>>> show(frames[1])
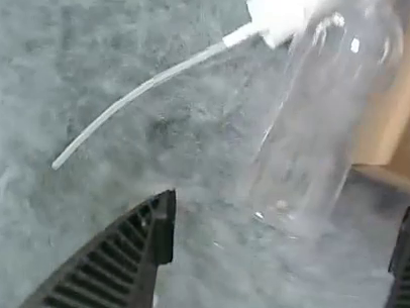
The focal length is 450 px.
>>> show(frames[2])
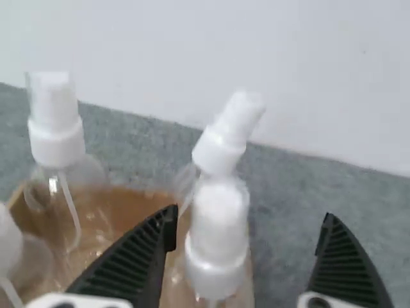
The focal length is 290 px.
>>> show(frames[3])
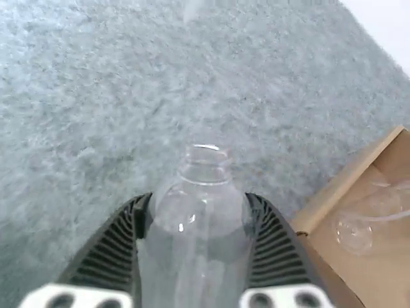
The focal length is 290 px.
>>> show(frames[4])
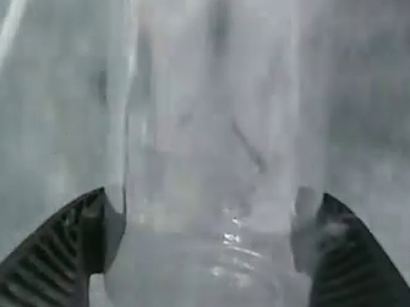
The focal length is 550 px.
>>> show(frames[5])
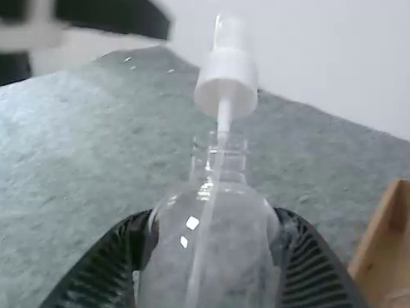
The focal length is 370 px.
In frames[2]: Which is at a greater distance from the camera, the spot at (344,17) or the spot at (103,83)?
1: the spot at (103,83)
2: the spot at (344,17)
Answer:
1
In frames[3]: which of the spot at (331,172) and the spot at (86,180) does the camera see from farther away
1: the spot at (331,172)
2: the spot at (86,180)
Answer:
1
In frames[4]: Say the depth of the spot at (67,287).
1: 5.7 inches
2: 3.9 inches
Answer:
2
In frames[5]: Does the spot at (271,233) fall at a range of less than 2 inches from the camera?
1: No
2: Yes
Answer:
1
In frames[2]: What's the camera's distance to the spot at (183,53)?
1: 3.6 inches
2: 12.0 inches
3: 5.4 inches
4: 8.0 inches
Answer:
2
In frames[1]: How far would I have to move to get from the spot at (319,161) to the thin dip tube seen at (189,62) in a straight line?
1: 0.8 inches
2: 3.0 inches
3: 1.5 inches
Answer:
2
